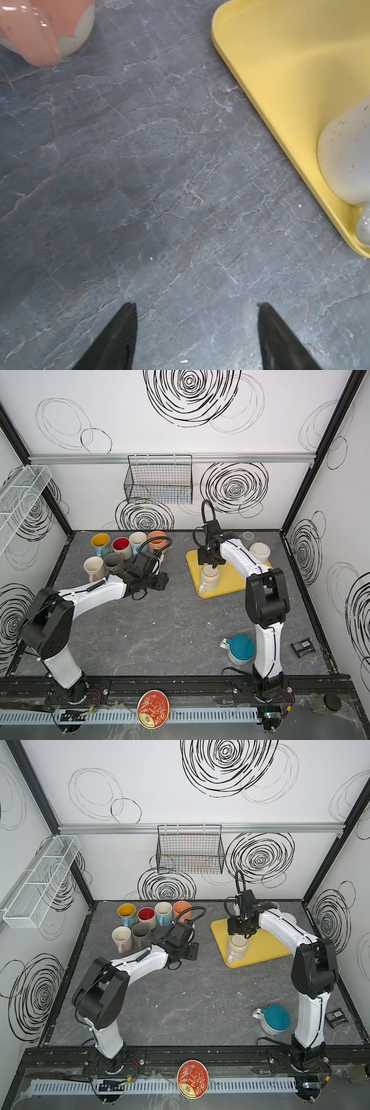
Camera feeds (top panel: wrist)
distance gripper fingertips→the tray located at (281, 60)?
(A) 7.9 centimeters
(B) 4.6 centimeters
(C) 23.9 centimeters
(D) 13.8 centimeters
(C) 23.9 centimeters
